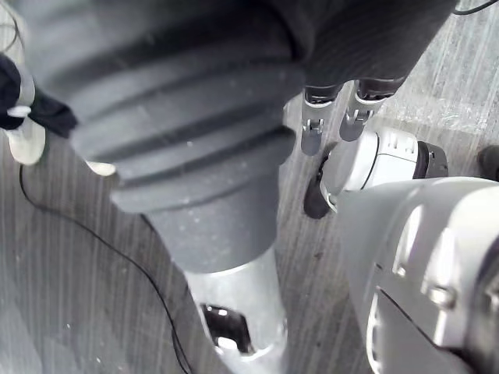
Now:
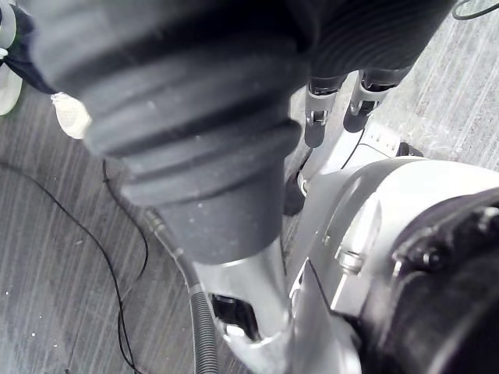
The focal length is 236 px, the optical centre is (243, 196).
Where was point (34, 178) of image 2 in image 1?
[73, 218]
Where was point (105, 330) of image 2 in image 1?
[162, 348]
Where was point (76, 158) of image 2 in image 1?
[108, 193]
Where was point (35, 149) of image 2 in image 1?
[70, 192]
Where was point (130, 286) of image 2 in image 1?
[177, 305]
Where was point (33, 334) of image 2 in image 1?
[98, 360]
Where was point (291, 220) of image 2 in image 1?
[321, 222]
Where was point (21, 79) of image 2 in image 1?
[44, 128]
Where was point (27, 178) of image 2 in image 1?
[67, 218]
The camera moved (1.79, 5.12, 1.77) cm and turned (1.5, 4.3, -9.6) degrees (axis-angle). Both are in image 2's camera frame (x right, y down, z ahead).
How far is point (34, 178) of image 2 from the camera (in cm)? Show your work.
Match in image 1: (73, 218)
Lens distortion: small
With the camera's turn undone = (73, 218) rotated by (-1.5, -4.3, 9.6) degrees = (42, 194)
Parallax in y = 194 - 178 = 16 px
Pixels from centre = 194 - 196 = -2 px
Depth = (focal length · move down - pixels from centre · move ahead) / parallax = (236 · 5.12 - (-2) · 1.77) / 16 = (1208.32 - (-3.54)) / 16 = 1211.86 / 16 = 75.7 cm
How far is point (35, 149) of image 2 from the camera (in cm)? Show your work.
Match in image 1: (70, 192)
Lens distortion: small
With the camera's turn undone = (70, 192) rotated by (-1.5, -4.3, 9.6) degrees = (44, 166)
Parallax in y = 166 - 149 = 17 px
Pixels from centre = 166 - 196 = -30 px
Depth = (focal length · move down - pixels from centre · move ahead) / parallax = (236 · 5.12 - (-30) · 1.77) / 17 = (1208.32 - (-53.1)) / 17 = 1261.42 / 17 = 74.2 cm
